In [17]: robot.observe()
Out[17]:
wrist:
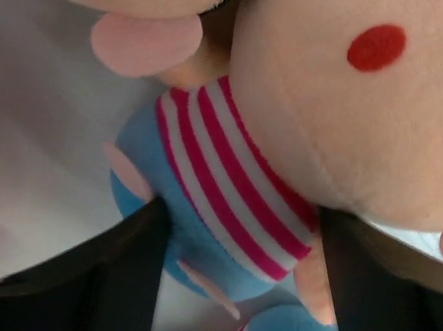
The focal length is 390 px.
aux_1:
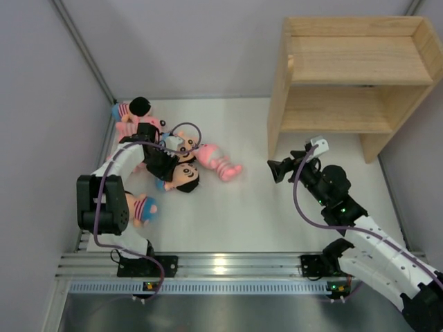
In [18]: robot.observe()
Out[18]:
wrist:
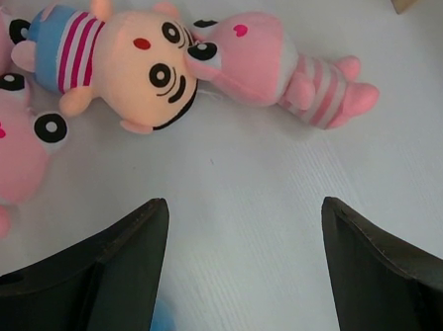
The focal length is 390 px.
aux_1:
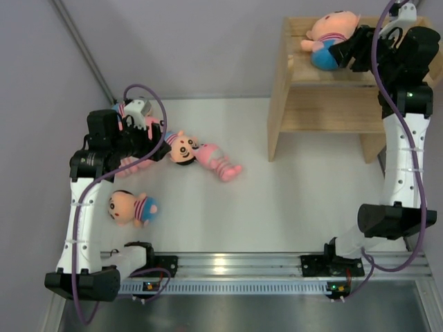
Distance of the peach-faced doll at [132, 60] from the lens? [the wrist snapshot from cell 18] From where the picture was taken, the peach-faced doll at [132, 60] is about 35.3 cm away.
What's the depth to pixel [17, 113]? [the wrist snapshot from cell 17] Pixel [17, 113] appears at a camera distance of 18.1 cm.
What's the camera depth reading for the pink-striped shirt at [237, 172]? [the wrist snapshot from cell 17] The pink-striped shirt at [237, 172] lies at roughly 13.0 cm from the camera.
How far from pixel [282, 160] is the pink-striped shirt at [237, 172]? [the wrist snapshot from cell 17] Between the pink-striped shirt at [237, 172] and pixel [282, 160], the distance is 1.9 cm.
